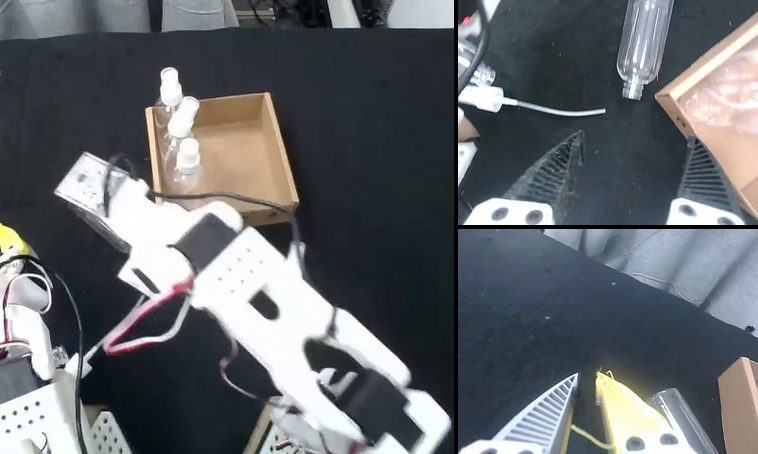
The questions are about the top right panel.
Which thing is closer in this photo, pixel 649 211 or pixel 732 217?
pixel 732 217

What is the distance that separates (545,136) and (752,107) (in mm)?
222

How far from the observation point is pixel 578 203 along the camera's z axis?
232mm

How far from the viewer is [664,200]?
9.29 inches

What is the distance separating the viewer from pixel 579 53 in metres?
0.221

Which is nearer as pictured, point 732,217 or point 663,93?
point 732,217

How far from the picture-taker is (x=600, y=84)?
223 mm

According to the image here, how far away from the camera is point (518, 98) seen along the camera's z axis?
0.724 ft

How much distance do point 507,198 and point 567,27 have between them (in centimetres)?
18.1

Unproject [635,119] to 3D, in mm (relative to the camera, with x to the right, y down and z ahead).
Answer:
(32, 10, 228)

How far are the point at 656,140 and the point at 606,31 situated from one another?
0.417 feet

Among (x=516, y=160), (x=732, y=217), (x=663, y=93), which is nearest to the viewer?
(x=732, y=217)

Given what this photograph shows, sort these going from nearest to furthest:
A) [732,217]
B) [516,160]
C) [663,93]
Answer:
[732,217], [663,93], [516,160]

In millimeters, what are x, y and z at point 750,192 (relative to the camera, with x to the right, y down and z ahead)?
(153, 87, 223)

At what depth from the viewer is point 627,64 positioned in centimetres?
19.3

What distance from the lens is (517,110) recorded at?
0.222m

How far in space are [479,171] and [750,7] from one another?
336 millimetres

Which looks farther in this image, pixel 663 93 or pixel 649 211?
pixel 649 211

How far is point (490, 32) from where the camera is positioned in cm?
21.5

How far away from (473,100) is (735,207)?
0.703ft

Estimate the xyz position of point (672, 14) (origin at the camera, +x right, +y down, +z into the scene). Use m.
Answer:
(0.069, -0.099, 0.222)

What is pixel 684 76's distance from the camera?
19.1 cm

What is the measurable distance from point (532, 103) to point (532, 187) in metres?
0.147
